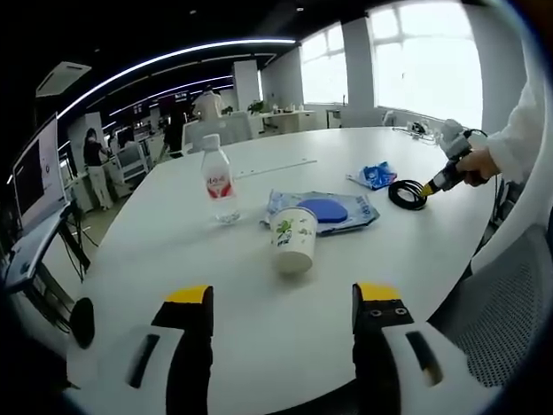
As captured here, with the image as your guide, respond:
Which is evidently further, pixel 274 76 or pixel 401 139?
pixel 274 76

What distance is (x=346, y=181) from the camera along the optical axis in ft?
1.589

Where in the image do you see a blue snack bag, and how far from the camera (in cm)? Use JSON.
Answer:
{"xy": [376, 175], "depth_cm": 46.3}

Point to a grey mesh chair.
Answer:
[506, 305]

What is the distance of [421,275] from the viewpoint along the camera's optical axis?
201mm

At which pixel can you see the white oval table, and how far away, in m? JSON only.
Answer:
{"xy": [170, 251], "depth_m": 0.312}

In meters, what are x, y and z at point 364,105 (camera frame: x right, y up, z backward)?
(1.441, 1.685, -2.498)

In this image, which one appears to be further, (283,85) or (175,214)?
(283,85)

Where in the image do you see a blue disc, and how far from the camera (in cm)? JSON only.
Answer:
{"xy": [327, 210], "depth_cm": 35.6}

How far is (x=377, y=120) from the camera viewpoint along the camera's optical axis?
2361 millimetres

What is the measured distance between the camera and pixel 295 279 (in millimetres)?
243

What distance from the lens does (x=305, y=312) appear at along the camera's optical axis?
0.198m

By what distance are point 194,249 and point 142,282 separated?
12.2 centimetres

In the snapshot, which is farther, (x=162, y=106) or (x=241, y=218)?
(x=162, y=106)

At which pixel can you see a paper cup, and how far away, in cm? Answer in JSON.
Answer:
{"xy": [293, 238], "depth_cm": 23.4}

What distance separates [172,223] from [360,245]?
15.89 inches

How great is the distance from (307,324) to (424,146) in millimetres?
1149

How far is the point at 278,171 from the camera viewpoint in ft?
1.934

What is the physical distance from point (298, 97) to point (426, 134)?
4.116m

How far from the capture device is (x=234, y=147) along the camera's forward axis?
0.987 m

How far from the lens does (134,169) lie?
2.307m

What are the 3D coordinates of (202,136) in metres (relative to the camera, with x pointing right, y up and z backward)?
(-0.526, 0.500, -1.182)

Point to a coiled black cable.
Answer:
[405, 193]
